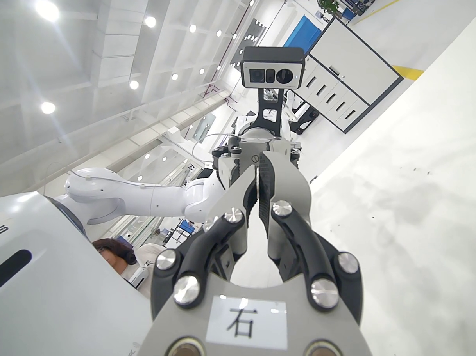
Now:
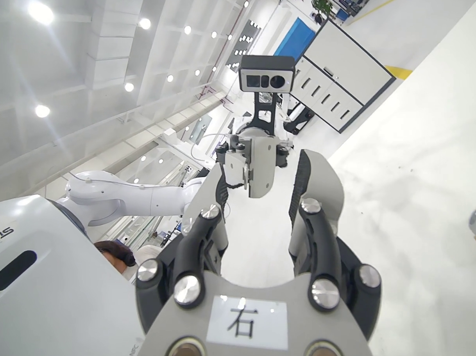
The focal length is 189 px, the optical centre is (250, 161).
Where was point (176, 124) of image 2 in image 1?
[180, 123]
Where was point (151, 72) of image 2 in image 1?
[156, 70]
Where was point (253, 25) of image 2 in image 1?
[258, 24]
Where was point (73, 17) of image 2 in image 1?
[79, 15]
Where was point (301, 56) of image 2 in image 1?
[307, 54]
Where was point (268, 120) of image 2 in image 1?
[273, 119]
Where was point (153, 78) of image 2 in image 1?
[158, 76]
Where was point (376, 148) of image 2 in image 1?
[389, 151]
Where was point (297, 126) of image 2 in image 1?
[301, 126]
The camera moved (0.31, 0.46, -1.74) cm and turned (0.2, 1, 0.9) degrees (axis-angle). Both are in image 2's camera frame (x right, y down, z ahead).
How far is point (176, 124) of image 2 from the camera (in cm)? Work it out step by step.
Same point in image 1: (180, 123)
Lens distortion: small
Corrected for the turn = (180, 123) rotated by (-0.2, -1, -0.9) degrees = (176, 125)
Parallax in y = 125 - 124 = 1 px, too small to triangulate
Depth by eye ≈ 525.1 cm
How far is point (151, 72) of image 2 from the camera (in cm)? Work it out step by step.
Same point in image 1: (156, 70)
Lens distortion: small
Corrected for the turn = (156, 70) rotated by (-0.2, -1, -0.9) degrees = (151, 72)
Parallax in x = 151 - 151 = 0 px, too small to triangulate
Depth by eye ≈ 394.2 cm
